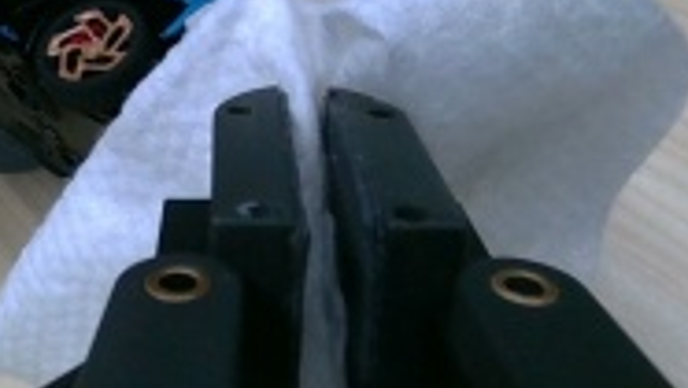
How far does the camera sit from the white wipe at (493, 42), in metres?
0.117 m.
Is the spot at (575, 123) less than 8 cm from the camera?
No.
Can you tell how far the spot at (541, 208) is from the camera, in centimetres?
14.7 cm.
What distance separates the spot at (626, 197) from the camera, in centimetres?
18.6 cm.
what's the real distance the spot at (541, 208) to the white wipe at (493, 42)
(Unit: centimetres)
4.1 cm.
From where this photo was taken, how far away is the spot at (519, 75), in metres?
0.120 m.
